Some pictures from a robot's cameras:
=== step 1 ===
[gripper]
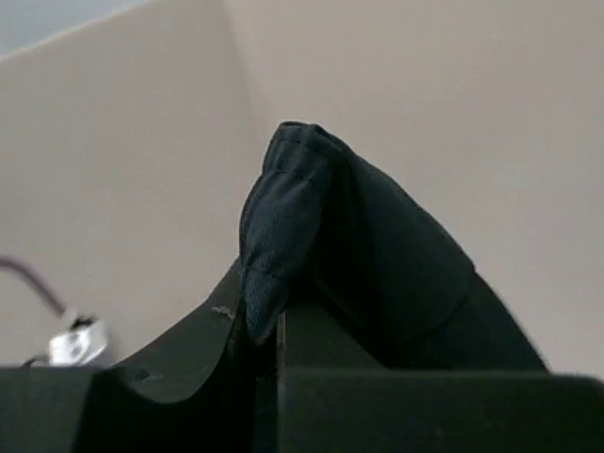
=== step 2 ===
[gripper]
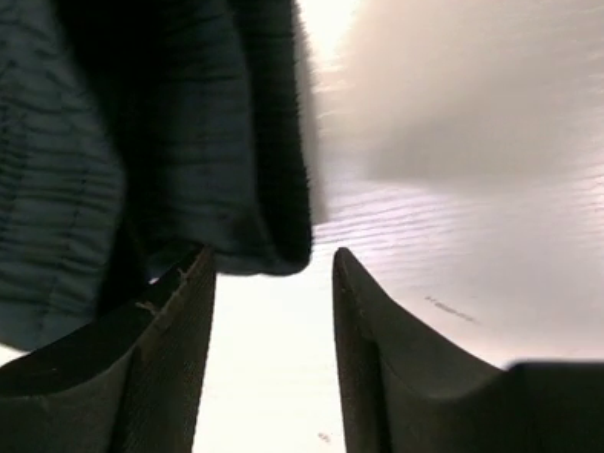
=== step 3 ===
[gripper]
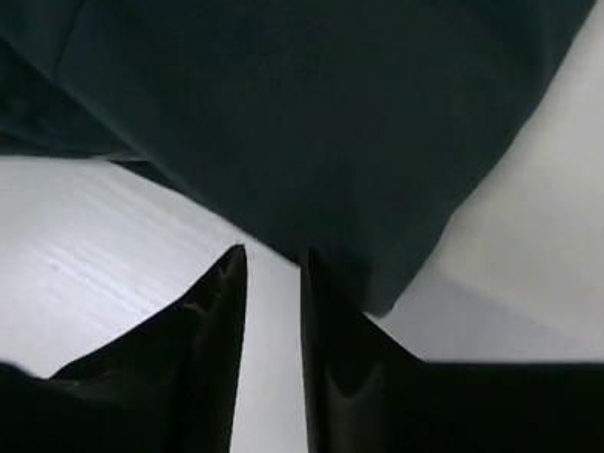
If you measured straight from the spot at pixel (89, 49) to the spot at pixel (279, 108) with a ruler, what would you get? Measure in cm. Best guess: 6.6 cm.
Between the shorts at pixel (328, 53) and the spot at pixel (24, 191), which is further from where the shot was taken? The spot at pixel (24, 191), I'd say.
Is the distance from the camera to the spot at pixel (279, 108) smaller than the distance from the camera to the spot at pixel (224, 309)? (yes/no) no
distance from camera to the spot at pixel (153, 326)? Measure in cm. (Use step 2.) Depth: 9.5 cm.
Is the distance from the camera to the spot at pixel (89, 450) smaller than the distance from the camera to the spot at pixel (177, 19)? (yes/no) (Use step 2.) yes
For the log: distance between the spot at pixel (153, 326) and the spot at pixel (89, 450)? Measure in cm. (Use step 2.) They're about 3.2 cm apart.
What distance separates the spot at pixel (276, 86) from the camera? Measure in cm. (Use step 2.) 16.5 cm or so.
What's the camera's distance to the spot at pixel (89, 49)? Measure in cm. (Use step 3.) The spot at pixel (89, 49) sits about 19.4 cm away.
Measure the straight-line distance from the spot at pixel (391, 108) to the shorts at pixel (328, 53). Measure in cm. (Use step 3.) Estimated: 2.7 cm.
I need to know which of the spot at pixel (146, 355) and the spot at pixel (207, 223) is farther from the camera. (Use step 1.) The spot at pixel (207, 223) is further away.
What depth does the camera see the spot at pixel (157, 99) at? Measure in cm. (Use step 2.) Somewhere near 17.0 cm.
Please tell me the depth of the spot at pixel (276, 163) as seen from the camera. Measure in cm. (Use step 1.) It's about 12.5 cm away.
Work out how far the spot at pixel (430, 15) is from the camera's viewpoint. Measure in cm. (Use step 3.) That's 19.1 cm.
